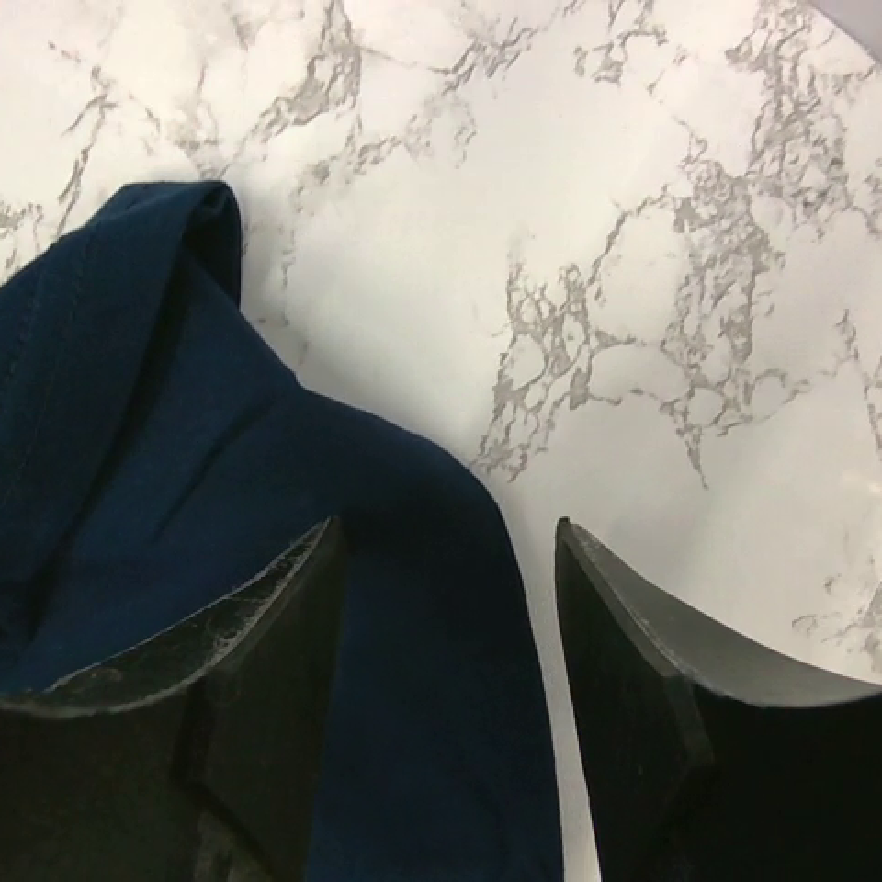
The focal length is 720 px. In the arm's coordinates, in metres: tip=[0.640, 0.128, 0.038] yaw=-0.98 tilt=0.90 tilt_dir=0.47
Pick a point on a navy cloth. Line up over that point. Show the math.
Navy cloth: pixel (100, 454)
Going straight down, the gripper lands at: (442, 538)
Gap right in the picture ≈ -0.070 m
Gap up in the picture ≈ 0.019 m
Picture right, in the arm's axes = (cos(yaw), sin(yaw)) = (cos(-0.98), sin(-0.98)) = (0.557, -0.830)
Picture up, in the arm's axes = (-sin(yaw), cos(yaw)) = (0.830, 0.557)
Move = gap right × picture right + gap up × picture up = -0.070 × (0.557, -0.830) + 0.019 × (0.830, 0.557) = (-0.023, 0.069) m
Goal = tip + move = (0.640, 0.128) + (-0.023, 0.069) = (0.617, 0.197) m
Length of the move = √((-0.023)² + 0.069²) = 0.073 m
Lined up to begin with (within 0.02 m)? 0.073 ≥ 0.02, so no
